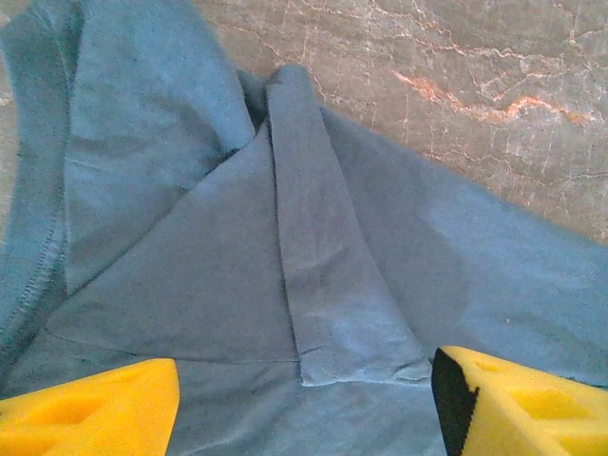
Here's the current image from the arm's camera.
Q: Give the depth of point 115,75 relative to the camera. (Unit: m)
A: 0.167
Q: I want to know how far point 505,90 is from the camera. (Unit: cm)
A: 24.8
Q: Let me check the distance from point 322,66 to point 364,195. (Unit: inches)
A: 3.0
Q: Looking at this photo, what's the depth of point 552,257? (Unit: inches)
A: 11.6
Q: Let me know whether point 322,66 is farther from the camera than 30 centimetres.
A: No.
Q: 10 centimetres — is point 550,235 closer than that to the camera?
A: No.
